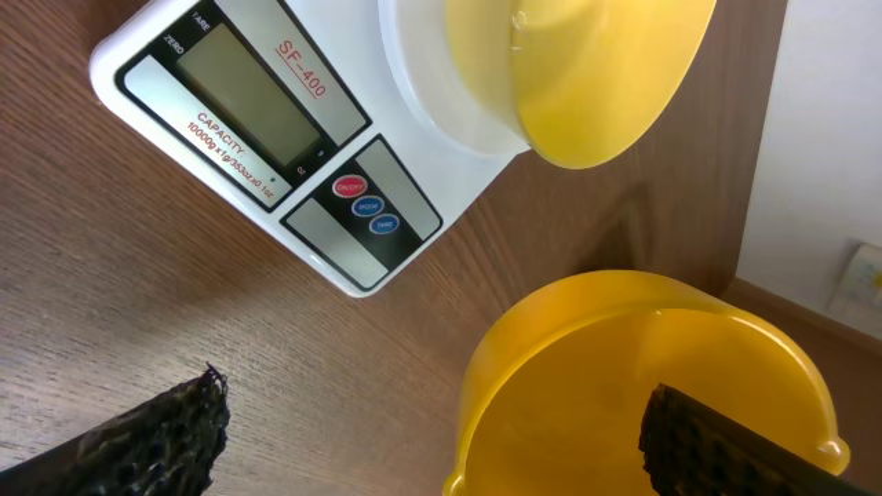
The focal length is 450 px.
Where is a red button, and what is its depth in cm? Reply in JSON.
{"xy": [350, 186], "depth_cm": 19.3}
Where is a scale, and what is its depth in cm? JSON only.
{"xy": [317, 115], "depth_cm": 16.8}
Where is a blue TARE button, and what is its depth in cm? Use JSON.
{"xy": [383, 222], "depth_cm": 21.4}
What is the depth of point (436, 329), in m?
0.313
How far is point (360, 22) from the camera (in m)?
0.159
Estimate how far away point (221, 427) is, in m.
0.095
